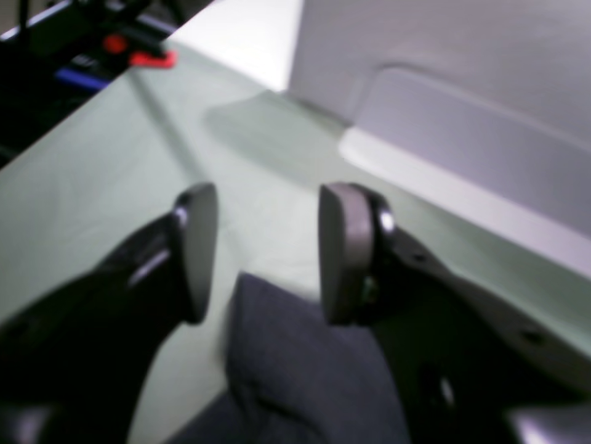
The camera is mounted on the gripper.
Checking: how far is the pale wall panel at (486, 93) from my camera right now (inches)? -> I'd say 14.3 inches.
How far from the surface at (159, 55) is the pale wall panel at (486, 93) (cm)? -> That's roughly 39.3 centimetres.
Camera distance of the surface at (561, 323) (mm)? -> 355 millimetres.
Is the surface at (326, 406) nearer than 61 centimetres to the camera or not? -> yes
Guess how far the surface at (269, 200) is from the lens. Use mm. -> I'd estimate 370 millimetres.
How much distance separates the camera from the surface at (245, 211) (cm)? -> Its depth is about 35.6 centimetres.
